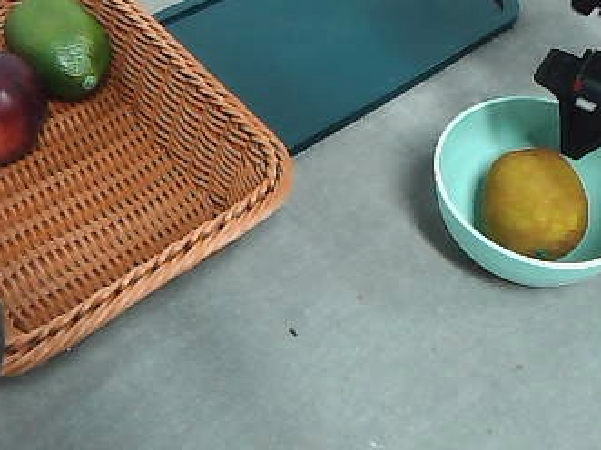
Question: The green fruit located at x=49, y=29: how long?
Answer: 71 mm

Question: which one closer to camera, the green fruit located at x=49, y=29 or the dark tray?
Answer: the green fruit

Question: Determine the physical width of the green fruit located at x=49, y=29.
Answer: 49 mm

